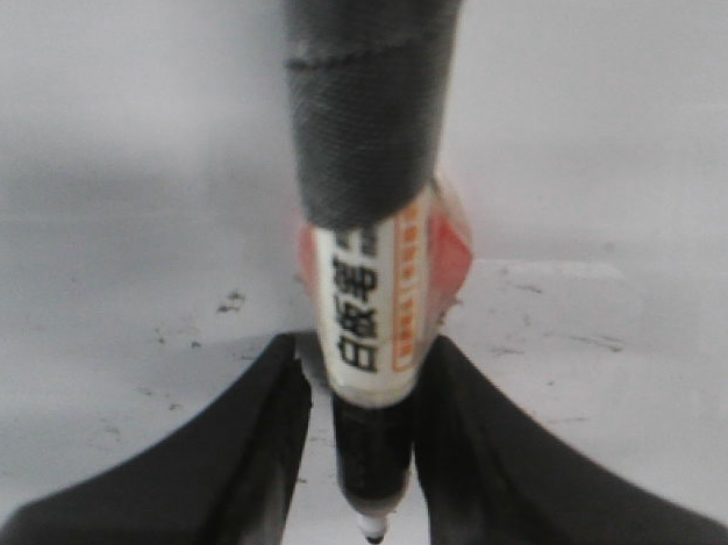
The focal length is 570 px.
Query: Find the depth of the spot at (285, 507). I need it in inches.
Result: Somewhere near 4.3 inches.
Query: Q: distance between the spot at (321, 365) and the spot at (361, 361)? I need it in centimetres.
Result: Just about 4.3 centimetres.
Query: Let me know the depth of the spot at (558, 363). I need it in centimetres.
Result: I'd say 12.6 centimetres.
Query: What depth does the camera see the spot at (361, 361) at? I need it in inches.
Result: Estimated at 3.4 inches.
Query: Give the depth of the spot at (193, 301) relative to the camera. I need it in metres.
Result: About 0.116 metres.
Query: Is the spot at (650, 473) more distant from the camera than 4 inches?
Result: yes
